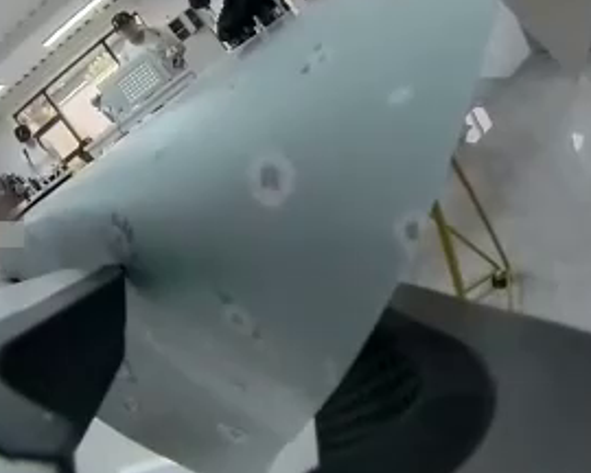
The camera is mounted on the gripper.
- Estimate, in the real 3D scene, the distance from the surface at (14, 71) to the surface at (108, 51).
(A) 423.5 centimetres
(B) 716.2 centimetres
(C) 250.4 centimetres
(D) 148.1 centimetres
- (D)
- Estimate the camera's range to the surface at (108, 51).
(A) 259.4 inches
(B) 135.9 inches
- (B)
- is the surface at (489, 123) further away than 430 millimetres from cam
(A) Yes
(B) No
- (A)
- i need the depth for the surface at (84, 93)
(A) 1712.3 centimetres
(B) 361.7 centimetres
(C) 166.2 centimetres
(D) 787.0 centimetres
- (B)
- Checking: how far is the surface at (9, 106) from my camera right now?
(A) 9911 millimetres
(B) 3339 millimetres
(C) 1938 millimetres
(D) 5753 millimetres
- (B)
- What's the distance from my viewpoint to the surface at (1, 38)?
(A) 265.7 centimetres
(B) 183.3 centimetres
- (A)
